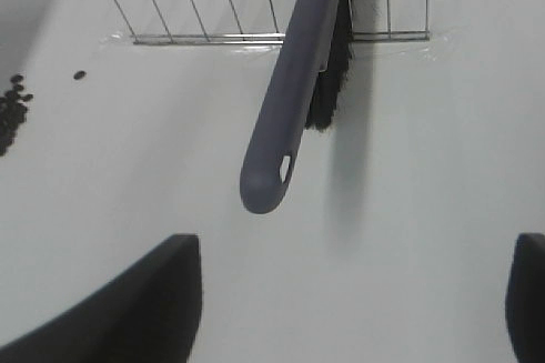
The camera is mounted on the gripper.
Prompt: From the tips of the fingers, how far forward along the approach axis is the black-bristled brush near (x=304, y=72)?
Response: 25.7 centimetres in the pointing direction.

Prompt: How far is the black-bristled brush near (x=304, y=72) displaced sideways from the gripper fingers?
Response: Something like 2.8 centimetres left.

